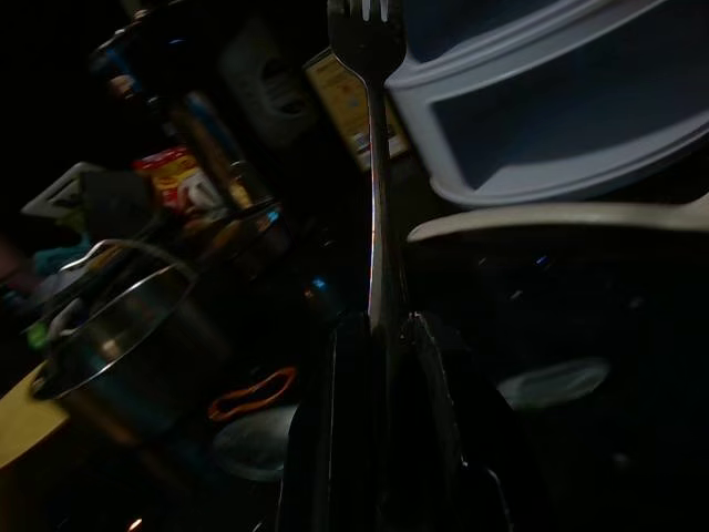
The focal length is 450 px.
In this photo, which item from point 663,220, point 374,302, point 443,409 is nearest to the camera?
point 443,409

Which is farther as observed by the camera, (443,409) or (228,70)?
(228,70)

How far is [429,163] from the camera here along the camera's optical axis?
0.331 m

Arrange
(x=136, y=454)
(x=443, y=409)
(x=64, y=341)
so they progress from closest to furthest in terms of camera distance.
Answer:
(x=443, y=409), (x=136, y=454), (x=64, y=341)

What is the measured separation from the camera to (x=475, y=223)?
0.302 metres

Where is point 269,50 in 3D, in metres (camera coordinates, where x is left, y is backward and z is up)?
(0.090, -0.468, 0.216)

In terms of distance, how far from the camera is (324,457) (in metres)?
0.063

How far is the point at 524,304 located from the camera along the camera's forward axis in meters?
0.235

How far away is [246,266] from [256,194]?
94 millimetres

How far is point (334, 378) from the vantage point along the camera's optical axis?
0.246ft

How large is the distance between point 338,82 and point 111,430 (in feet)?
1.290

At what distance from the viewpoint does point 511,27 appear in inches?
9.72

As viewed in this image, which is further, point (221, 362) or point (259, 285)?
point (259, 285)

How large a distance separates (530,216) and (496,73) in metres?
0.087

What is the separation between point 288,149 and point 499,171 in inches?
9.95

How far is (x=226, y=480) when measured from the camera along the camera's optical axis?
23.8 centimetres

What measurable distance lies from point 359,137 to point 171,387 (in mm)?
338

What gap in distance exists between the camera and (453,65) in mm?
268

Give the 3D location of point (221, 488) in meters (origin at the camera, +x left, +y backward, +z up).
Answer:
(0.072, -0.236, -0.125)

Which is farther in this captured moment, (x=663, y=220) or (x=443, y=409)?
(x=663, y=220)

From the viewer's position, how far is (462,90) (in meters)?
0.267

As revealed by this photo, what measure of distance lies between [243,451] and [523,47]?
0.875 feet

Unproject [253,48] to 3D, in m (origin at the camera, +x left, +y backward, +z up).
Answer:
(0.105, -0.458, 0.214)
